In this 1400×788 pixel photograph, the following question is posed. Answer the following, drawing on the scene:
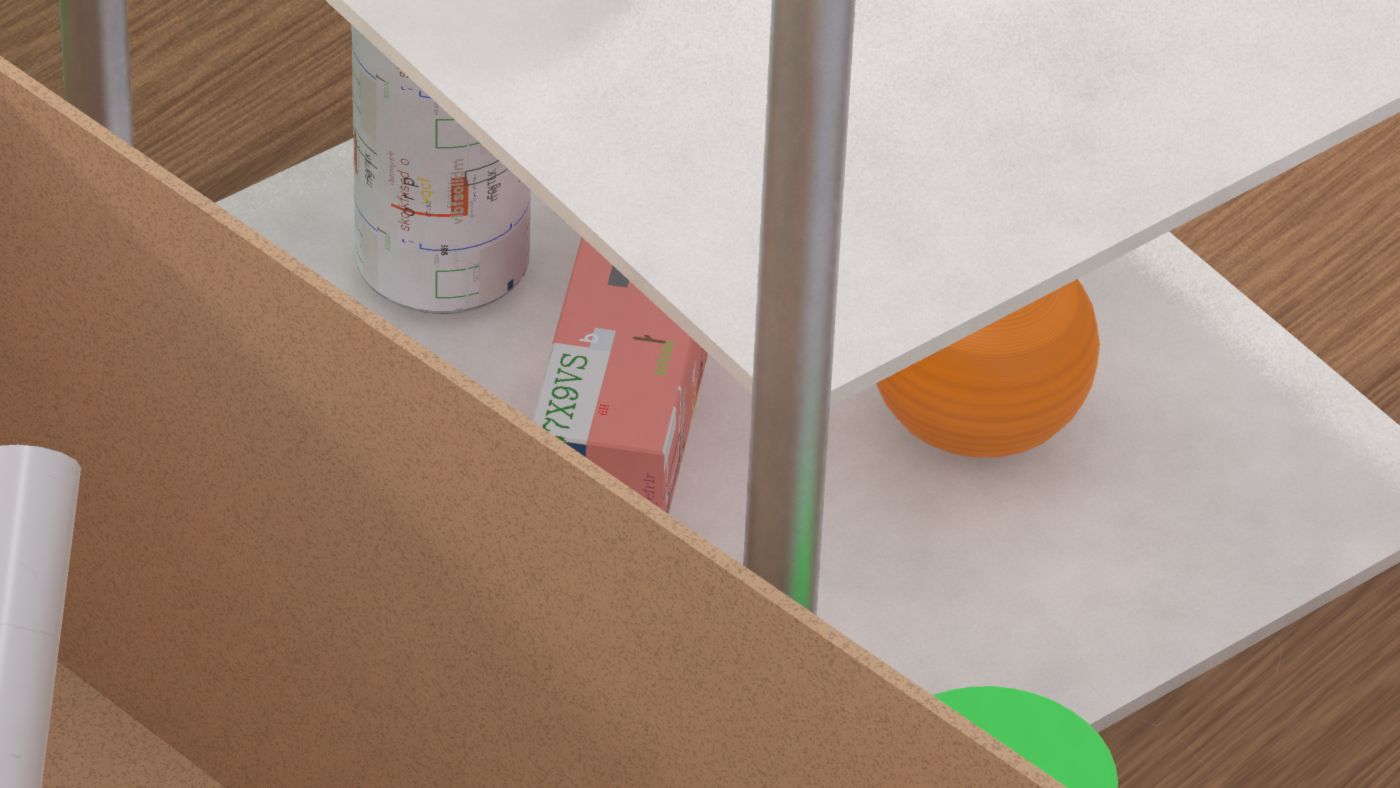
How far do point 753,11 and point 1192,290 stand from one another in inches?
10.07

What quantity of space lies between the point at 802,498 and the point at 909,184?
10.2 centimetres

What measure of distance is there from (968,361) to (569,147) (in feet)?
0.64

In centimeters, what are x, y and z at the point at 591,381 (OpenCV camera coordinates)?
(-3.1, -0.4, 169.8)

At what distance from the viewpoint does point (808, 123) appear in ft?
4.57

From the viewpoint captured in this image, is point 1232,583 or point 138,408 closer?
point 138,408

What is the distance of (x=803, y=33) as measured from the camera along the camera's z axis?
1373mm

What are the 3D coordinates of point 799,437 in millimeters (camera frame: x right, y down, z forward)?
(25, 11, 1465)

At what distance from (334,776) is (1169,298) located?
0.34 metres

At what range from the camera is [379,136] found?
67.92 inches

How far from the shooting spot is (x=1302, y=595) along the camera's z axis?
66.79 inches

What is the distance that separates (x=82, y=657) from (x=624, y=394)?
6.85 inches

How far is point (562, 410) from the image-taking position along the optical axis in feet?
5.54

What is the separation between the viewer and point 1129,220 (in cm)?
152.8

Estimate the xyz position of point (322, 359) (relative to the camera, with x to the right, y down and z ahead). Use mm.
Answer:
(-95, -9, 1479)

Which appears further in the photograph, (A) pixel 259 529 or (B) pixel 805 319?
(A) pixel 259 529

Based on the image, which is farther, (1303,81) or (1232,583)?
(1232,583)

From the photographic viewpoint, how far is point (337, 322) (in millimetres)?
1465

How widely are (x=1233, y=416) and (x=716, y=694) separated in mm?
362

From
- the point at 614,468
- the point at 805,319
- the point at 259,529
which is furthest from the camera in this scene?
the point at 614,468

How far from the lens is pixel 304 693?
5.165 feet

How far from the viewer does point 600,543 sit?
1.43 metres

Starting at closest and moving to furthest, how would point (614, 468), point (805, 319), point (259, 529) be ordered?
point (805, 319)
point (259, 529)
point (614, 468)
